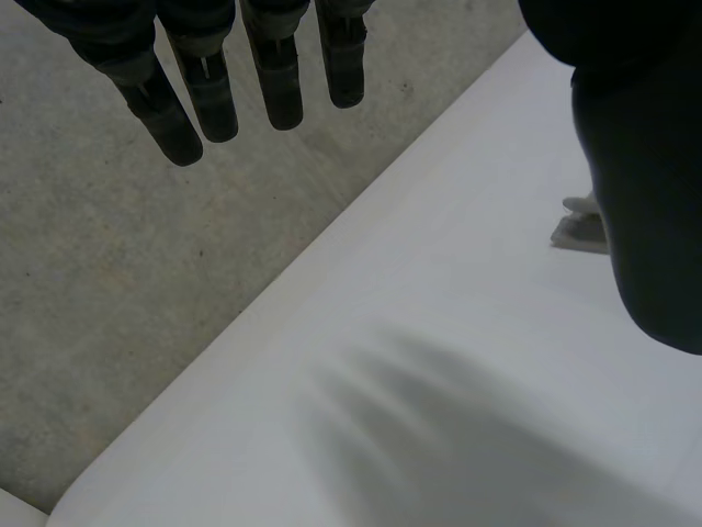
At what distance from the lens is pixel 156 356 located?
22.70 inches

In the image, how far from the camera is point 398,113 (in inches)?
27.76

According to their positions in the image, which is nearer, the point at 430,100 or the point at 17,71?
the point at 17,71

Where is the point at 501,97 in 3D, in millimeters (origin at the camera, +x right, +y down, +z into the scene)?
(206, -234, 588)

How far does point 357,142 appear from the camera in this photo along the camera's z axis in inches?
26.67

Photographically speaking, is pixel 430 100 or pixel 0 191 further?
pixel 430 100

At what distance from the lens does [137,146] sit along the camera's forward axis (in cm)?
54.4

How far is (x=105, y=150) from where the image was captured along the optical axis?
0.529 metres

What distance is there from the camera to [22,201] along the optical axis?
0.497 metres

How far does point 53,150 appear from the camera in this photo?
50.5 centimetres

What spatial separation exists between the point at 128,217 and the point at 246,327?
8.07 inches

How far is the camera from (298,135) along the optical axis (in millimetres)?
636

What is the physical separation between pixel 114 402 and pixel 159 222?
0.798 feet

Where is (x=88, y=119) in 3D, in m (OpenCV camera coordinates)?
(-0.319, -0.179, 0.517)

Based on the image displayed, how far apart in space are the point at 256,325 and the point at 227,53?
1.211 ft

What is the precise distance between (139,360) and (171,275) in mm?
121

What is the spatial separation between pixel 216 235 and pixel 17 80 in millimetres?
278

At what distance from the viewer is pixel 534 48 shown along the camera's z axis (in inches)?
26.34

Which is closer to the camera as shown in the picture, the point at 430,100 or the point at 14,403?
the point at 14,403

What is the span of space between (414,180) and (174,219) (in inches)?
12.65

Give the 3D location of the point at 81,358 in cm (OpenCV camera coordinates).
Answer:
(-34.1, 11.5, 53.9)
